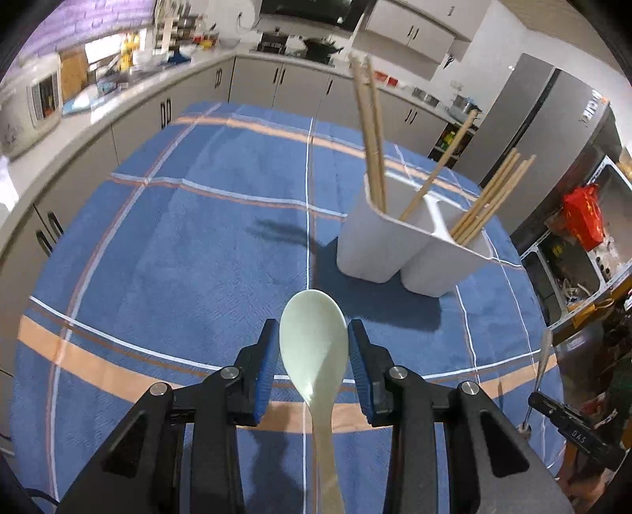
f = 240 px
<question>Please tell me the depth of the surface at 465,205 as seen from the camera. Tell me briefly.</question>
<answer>Somewhere near 47.6 cm.</answer>
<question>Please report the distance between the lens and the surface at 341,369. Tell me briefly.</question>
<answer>Its depth is about 11.3 cm.</answer>
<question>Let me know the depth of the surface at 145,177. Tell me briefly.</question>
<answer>25.2 cm or so.</answer>
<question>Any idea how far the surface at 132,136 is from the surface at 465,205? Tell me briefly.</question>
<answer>It comes to 104.3 cm.</answer>
